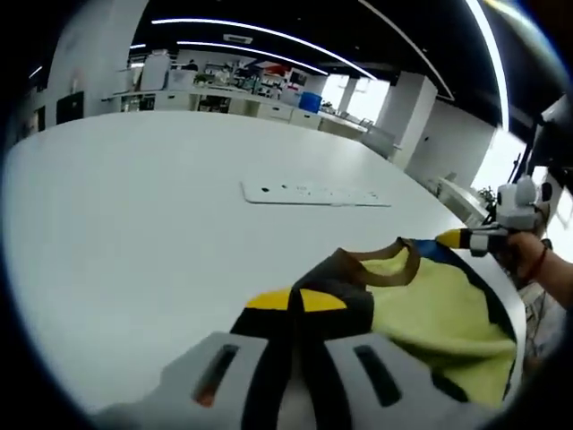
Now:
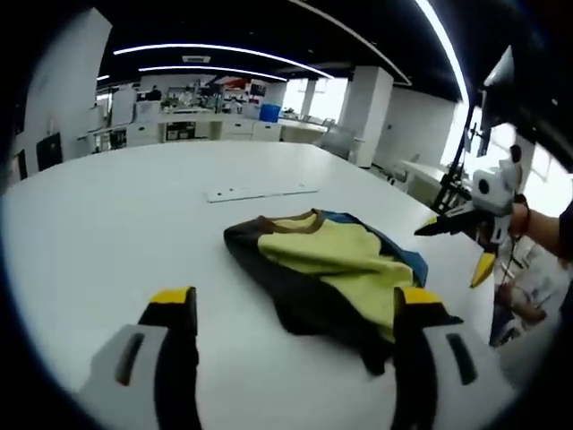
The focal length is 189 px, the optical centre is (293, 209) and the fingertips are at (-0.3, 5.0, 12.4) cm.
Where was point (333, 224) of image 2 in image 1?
[431, 266]
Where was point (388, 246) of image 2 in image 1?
[495, 306]
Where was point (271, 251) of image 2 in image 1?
[390, 338]
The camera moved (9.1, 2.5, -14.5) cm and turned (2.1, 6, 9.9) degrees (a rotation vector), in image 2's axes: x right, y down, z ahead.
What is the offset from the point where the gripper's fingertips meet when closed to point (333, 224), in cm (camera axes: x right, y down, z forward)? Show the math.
Match in image 1: (431, 266)
Lens distortion: too large to triangulate
Estimated depth ≈ 36.7 cm
Right of the camera = (x - centre x) * depth / focal length = (333 - 293) * 36.7 / 189 = 7.8 cm
Down from the camera = (y - centre y) * depth / focal length = (224 - 209) * 36.7 / 189 = 2.9 cm
From the fingertips = (right, down, depth) - fingertips = (7.8, 2.9, 36.7) - (-0.3, 5.0, 12.4) = (8.1, -2.1, 24.3) cm
Between the fingers? no
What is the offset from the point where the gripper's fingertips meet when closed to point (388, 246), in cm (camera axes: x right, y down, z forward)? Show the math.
Match in image 1: (495, 306)
Lens distortion: too large to triangulate
Estimated depth ≈ 24.9 cm
Right of the camera ≈ 13.9 cm
Down from the camera ≈ 5.4 cm
From the fingertips = (right, down, depth) - fingertips = (13.9, 5.4, 24.9) - (-0.3, 5.0, 12.4) = (14.2, 0.4, 12.5) cm
Between the fingers? no
